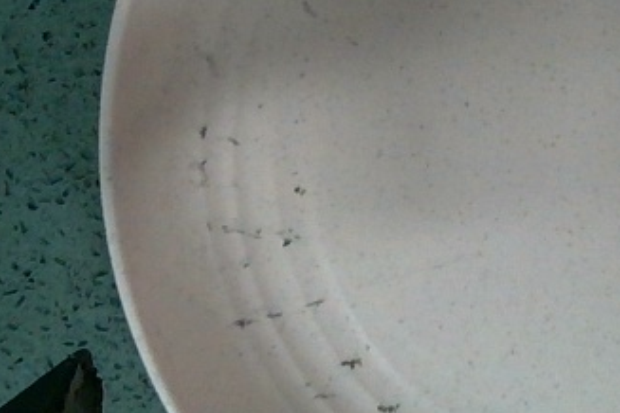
Measured from the fingertips in the gripper frame, the cream-beige plate near <526, 88> lies 1.2 inches right, 0.5 inches up and 3.1 inches forward.
